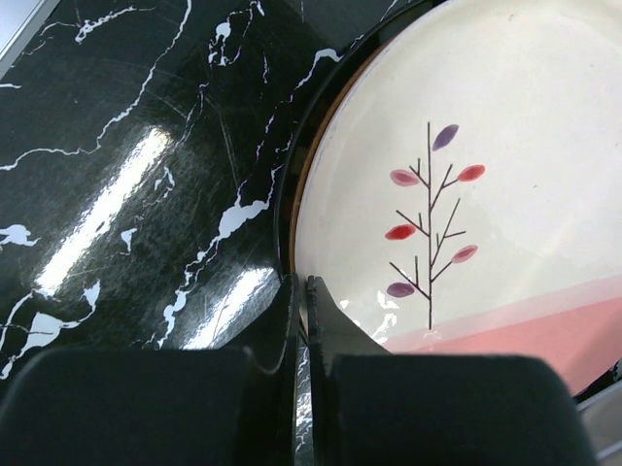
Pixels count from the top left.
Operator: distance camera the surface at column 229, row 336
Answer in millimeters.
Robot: Roughly 85mm.
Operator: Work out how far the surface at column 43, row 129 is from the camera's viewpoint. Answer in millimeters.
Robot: Approximately 161mm.
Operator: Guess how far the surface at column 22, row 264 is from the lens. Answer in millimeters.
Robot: Looks like 173mm.
